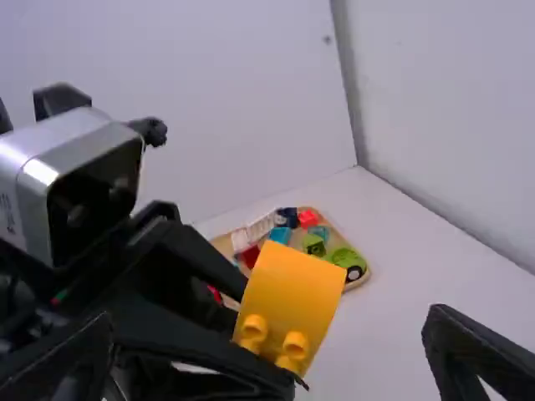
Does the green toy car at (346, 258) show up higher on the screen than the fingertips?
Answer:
Yes.
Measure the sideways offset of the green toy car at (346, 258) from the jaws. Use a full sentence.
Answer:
In the left-right direction, the green toy car at (346, 258) is displaced from the claw by 11.4 centimetres right.
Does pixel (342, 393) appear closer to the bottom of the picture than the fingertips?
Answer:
Yes.
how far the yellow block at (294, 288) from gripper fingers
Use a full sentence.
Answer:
The straight-line distance between the gripper tips and the yellow block at (294, 288) is 1.6 centimetres.
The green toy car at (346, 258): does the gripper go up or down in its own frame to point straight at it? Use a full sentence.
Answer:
To aim directly at the green toy car at (346, 258), the end effector must shift, in its own frame, down.
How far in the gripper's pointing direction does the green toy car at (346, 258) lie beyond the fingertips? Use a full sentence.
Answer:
Projected onto the approach axis, the distance from the fingertips to the green toy car at (346, 258) comes to 33.7 centimetres.
